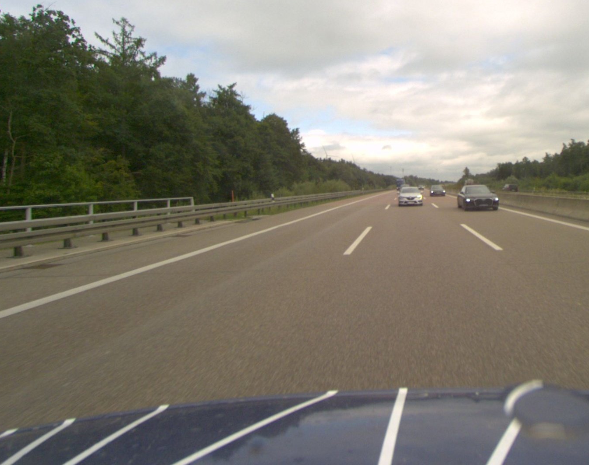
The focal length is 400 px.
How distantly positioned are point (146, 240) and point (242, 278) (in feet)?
25.5

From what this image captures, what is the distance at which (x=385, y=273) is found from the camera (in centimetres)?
747

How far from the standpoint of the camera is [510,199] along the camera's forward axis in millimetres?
23681

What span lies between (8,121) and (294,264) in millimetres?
51814

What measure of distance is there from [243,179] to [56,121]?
33.5 meters

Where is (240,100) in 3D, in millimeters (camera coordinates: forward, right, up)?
(77968, -9155, 24922)

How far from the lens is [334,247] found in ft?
37.1

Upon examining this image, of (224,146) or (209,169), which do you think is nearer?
(209,169)

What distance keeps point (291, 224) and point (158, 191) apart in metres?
42.6

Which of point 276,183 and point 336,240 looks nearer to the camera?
point 336,240

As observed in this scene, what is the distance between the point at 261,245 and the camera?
1280 cm

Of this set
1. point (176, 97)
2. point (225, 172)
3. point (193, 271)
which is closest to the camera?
point (193, 271)

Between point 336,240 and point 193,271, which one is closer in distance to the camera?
point 193,271

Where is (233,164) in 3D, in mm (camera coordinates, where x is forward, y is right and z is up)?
(72048, -9233, 11748)

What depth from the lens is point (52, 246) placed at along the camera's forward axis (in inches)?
469

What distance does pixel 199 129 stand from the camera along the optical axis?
6396 centimetres

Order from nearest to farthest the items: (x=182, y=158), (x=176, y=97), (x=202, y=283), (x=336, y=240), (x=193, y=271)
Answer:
1. (x=202, y=283)
2. (x=193, y=271)
3. (x=336, y=240)
4. (x=176, y=97)
5. (x=182, y=158)

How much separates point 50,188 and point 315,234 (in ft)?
114

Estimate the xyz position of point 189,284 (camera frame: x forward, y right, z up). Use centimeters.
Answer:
(817, -172, -90)

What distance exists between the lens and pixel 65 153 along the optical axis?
42.9 metres

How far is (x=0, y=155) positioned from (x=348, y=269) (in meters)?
52.0

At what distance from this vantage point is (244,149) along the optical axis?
74752 mm

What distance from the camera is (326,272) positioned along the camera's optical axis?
811cm
